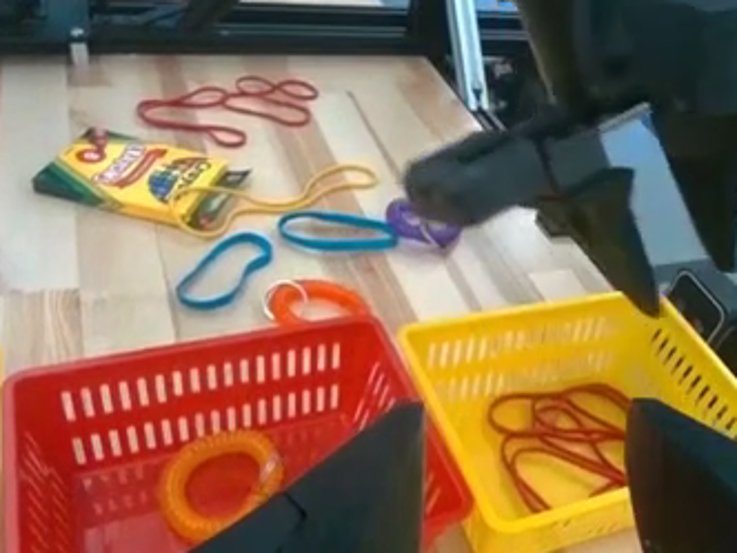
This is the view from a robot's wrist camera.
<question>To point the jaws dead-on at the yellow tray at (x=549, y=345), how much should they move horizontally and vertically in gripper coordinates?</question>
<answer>right: 31 mm, down: 93 mm</answer>
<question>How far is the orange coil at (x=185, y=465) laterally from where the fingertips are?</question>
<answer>left: 134 mm</answer>
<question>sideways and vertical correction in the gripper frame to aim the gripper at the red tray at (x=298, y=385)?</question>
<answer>left: 90 mm, down: 94 mm</answer>
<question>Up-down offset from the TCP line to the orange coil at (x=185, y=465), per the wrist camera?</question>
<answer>down: 116 mm</answer>
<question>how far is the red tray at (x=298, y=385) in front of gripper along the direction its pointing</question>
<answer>207 mm</answer>
